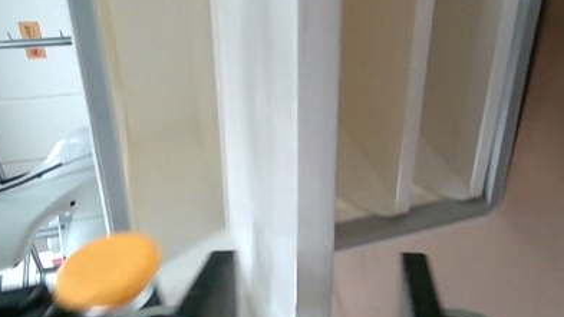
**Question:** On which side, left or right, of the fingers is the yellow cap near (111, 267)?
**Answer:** Left

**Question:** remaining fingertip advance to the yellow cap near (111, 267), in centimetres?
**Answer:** Around 4.3 centimetres

